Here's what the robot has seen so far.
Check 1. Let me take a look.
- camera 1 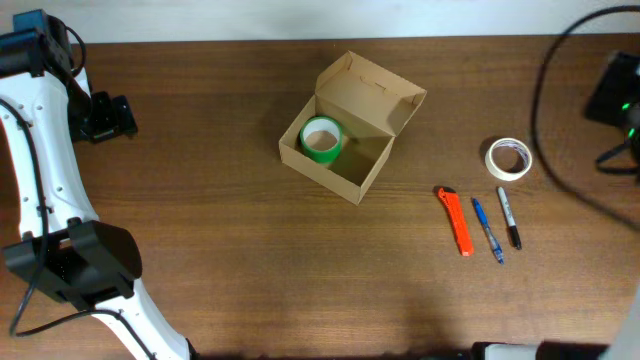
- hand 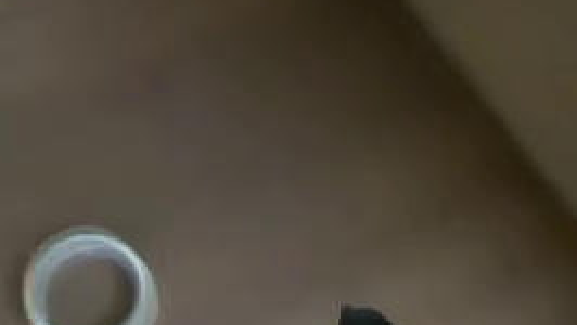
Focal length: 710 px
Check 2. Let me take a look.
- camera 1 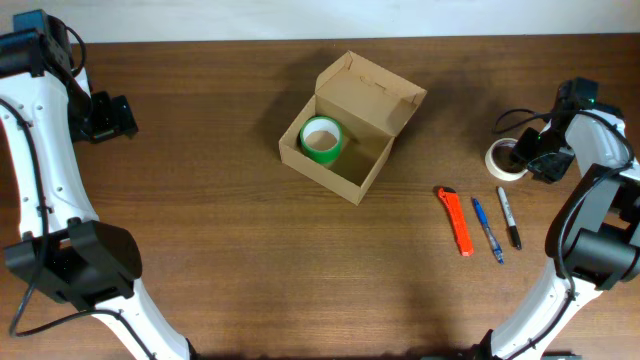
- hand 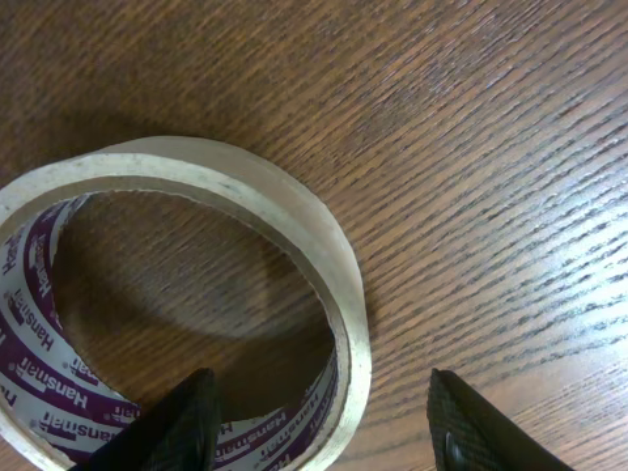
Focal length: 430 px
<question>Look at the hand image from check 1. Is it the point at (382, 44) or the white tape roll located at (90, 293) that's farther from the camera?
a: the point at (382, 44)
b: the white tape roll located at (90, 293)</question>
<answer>a: the point at (382, 44)</answer>
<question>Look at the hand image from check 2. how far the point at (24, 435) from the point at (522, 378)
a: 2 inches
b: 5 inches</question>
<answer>b: 5 inches</answer>
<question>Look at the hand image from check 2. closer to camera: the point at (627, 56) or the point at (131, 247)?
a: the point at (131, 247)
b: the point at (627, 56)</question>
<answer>b: the point at (627, 56)</answer>
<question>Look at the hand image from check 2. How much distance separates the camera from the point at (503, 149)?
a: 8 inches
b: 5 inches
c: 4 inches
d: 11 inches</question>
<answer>c: 4 inches</answer>
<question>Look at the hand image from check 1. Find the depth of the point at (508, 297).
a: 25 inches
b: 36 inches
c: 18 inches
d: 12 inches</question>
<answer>a: 25 inches</answer>
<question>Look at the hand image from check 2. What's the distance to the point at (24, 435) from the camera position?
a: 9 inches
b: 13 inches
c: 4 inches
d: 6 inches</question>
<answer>c: 4 inches</answer>
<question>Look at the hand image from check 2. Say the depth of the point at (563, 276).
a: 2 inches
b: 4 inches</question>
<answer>b: 4 inches</answer>
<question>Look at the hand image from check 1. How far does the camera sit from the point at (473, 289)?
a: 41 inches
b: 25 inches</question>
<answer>b: 25 inches</answer>
